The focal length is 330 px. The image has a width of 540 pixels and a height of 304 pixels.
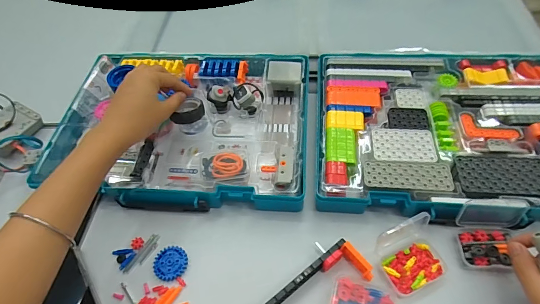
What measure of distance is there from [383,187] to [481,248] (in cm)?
12.0

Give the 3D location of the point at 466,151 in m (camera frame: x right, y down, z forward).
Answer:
(0.240, -0.001, 0.410)

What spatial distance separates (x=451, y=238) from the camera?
385 millimetres

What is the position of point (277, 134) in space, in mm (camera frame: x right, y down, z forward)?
(10, -25, 493)

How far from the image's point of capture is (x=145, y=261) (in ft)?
1.319

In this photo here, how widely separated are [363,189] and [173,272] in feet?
0.794

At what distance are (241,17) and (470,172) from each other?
1.628 ft

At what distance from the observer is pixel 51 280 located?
309 mm

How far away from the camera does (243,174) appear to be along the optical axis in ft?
1.396

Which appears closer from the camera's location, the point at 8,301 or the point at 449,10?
the point at 8,301

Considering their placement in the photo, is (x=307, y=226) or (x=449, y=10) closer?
(x=307, y=226)

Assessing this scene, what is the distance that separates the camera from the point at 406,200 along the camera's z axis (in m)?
0.387

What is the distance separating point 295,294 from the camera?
361 millimetres

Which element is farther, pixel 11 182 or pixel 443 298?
pixel 11 182

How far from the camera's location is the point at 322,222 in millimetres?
413

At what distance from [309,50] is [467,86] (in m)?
0.251

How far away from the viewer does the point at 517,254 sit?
0.330 meters

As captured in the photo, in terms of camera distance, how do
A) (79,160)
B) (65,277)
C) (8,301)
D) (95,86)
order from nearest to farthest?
(8,301) → (79,160) → (65,277) → (95,86)

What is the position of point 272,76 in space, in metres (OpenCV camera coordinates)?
(0.004, -0.116, 0.511)

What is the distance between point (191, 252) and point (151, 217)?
0.076 m

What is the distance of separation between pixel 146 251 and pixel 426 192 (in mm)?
342

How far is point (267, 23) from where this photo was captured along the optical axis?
647 mm

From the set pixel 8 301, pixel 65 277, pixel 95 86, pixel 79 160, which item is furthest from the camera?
pixel 95 86
